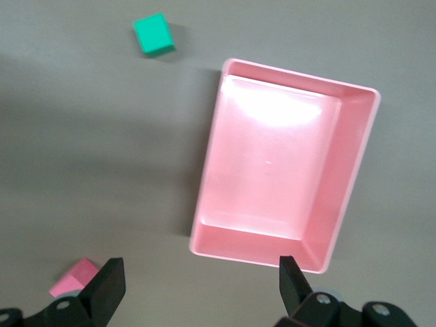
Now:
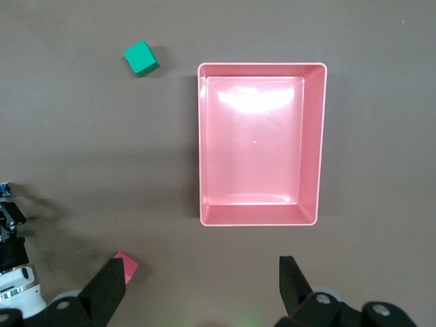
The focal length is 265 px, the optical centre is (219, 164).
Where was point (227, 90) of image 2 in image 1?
[249, 96]
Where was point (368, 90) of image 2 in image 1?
[408, 128]
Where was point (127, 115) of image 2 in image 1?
[123, 101]
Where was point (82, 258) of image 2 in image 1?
[37, 260]
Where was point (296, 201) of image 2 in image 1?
[300, 237]
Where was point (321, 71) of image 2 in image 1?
[371, 98]
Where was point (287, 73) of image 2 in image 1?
[325, 91]
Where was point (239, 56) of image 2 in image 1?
[272, 59]
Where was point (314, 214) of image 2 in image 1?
[322, 258]
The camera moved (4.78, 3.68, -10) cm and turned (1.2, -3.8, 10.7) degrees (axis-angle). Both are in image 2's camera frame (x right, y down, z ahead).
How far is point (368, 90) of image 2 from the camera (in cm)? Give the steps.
Match in image 1: (408, 128)
Lens distortion: small
Without the rotation = (408, 128) rotated by (-1.2, 3.8, -10.7) degrees = (425, 94)
Parallax in x = 425 - 368 = 57 px
Pixels from centre = 425 - 219 = 206 px
Depth = (focal length * move right - pixels from centre * move ahead) / parallax = (265 * 4.78 - 206 * (-10)) / 57 = (1266.7 - (-2060)) / 57 = 3326.7 / 57 = 58.4 cm
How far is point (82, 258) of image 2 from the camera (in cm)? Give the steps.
Match in image 1: (37, 260)
Lens distortion: small
Without the rotation = (37, 260) rotated by (-1.2, 3.8, -10.7) degrees = (81, 292)
Parallax in y = 292 - 258 = 34 px
Pixels from centre = 292 - 164 = 128 px
Depth = (focal length * move down - pixels from centre * move ahead) / parallax = (265 * 3.68 - 128 * (-10)) / 34 = (975.2 - (-1280)) / 34 = 2255.2 / 34 = 66.3 cm
